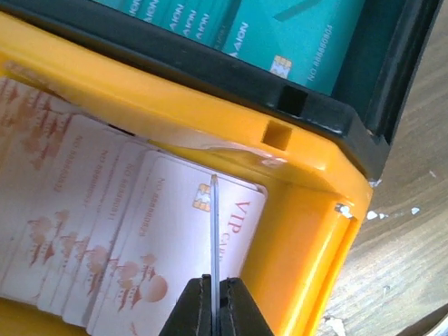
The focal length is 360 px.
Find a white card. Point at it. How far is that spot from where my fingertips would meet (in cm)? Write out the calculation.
Where the fingertips would meet: at (217, 300), depth ≈ 9.5 cm
White card: at (85, 281), depth ≈ 15.5 cm
Forward = object depth - fingertip depth = 15.5 - 9.5 = 6.0 cm
Right of the fingertips ≈ -5.7 cm
Down from the fingertips ≈ 1.4 cm
Total distance = sqrt(forward^2 + right^2 + down^2) = sqrt(6.0^2 + (-5.7)^2 + 1.4^2) = 8.4 cm
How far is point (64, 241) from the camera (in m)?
0.154
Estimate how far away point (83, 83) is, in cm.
9.0
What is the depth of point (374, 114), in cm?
12.9
